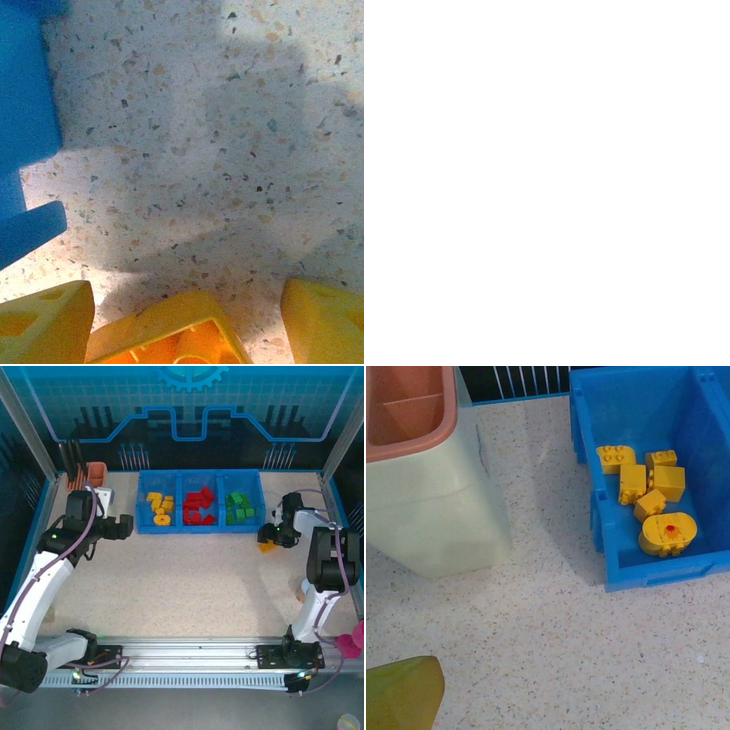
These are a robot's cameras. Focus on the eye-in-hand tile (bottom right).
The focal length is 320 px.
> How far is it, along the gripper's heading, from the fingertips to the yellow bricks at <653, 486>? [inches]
12.5
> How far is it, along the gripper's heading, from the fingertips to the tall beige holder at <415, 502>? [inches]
6.2
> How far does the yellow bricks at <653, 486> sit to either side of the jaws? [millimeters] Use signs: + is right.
69
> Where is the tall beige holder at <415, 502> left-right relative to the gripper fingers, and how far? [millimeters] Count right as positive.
-137
